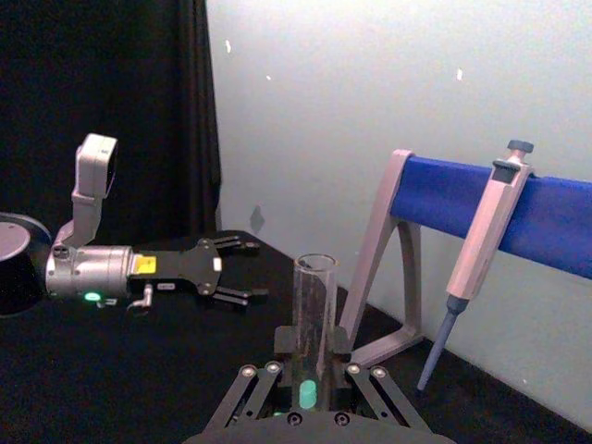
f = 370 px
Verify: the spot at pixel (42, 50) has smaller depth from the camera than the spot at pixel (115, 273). no
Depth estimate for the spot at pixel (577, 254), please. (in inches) Approximately 10.5 inches.
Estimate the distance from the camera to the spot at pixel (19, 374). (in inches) Around 16.5 inches.
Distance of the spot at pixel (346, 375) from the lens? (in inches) Maybe 5.3 inches.
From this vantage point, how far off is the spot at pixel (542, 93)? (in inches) Depth: 14.7 inches.
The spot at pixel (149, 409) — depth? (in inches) 14.9 inches, roughly.
